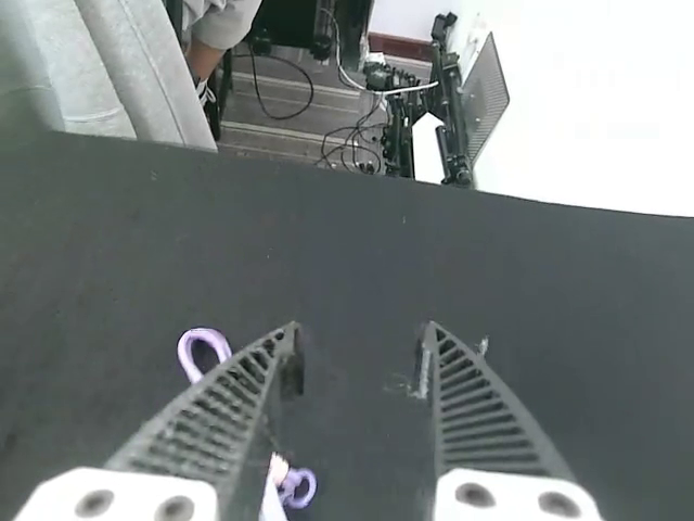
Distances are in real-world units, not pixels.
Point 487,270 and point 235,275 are 217 mm apart.
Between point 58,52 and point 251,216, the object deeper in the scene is point 58,52.
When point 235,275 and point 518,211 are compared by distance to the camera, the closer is point 235,275.
